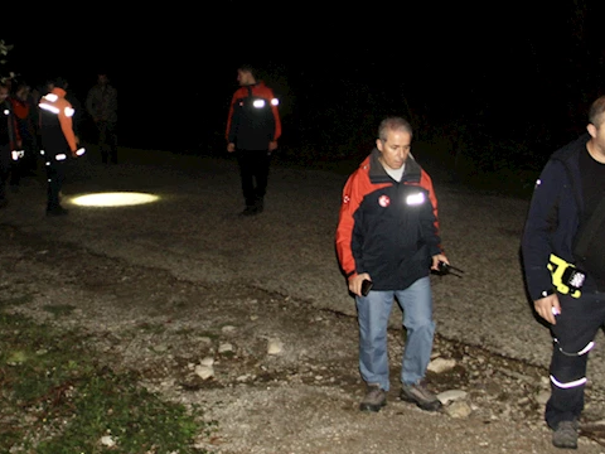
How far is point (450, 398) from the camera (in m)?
5.676
